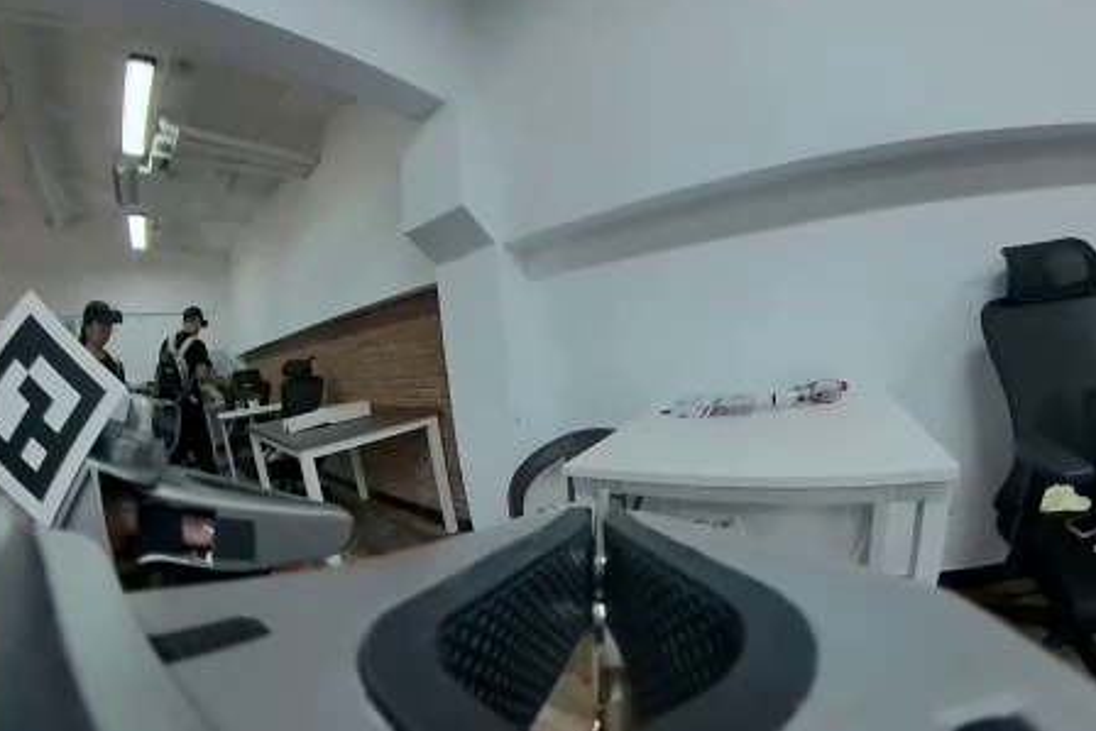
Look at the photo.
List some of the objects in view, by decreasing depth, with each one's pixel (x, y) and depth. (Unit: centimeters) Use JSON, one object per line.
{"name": "black office chair", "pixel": [302, 389], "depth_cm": 237.2}
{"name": "black office chair", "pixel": [568, 446], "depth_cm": 146.8}
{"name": "white desk", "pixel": [309, 446], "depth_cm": 138.7}
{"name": "white desk", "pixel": [862, 448], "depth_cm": 63.8}

